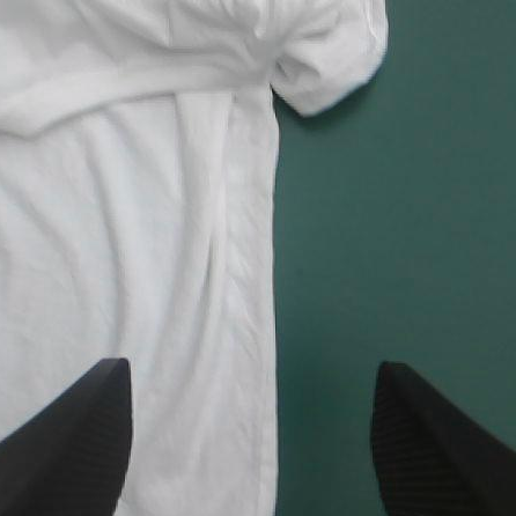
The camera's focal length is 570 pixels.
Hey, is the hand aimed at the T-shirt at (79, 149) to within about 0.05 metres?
no
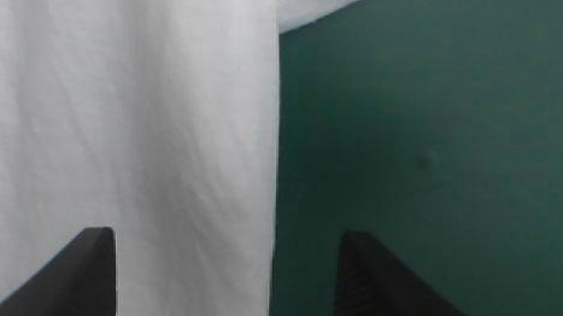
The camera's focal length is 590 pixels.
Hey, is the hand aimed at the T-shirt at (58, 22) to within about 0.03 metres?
no
